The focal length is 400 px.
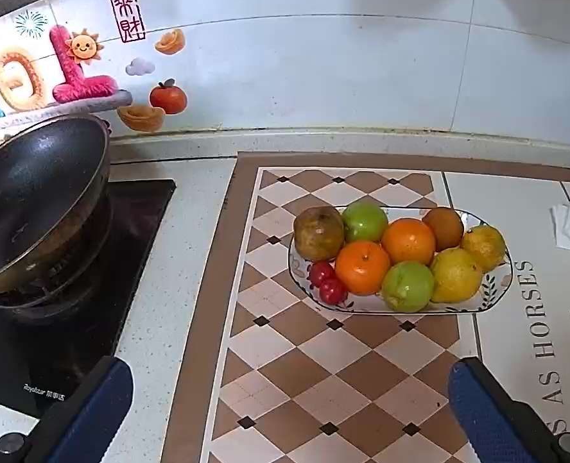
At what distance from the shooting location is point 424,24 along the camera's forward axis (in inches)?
17.45

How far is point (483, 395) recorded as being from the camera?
0.281 ft

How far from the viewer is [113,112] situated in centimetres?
59.4

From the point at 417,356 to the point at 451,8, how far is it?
1.418 feet

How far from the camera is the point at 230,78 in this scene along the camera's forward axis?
0.540 metres

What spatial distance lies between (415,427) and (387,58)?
45.8cm

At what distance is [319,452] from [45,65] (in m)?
0.673

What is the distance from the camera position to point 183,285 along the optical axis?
47.6cm

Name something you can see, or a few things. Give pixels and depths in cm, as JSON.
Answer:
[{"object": "oval patterned plate", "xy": [495, 292], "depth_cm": 40.7}, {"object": "brown fruit", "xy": [318, 233], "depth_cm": 42.2}, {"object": "black wok", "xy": [19, 204], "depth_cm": 50.5}]

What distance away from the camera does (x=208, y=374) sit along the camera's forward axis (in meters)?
0.396

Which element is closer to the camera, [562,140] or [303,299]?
[303,299]

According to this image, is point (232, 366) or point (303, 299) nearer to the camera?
point (232, 366)

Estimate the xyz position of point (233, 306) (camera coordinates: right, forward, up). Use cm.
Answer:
(-6.0, 45.0, -8.8)

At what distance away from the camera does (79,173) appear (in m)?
0.495

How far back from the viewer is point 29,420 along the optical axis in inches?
14.12

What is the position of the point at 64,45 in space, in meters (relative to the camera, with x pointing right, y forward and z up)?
(-0.342, 0.493, 0.292)

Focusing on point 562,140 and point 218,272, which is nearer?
point 218,272

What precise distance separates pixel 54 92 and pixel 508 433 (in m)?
0.720
